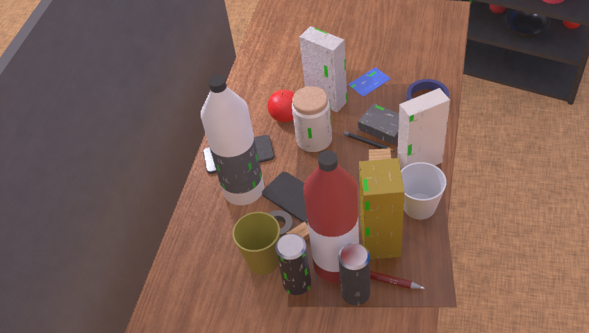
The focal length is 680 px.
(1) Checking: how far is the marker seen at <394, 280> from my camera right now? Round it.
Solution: 124 centimeters
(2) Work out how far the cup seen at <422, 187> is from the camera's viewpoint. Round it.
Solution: 135 centimeters
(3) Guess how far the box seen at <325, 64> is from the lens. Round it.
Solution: 144 centimeters
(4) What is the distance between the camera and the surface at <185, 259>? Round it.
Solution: 132 centimeters
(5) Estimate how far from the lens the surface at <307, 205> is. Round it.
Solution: 111 centimeters
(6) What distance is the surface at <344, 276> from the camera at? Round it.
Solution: 115 centimeters
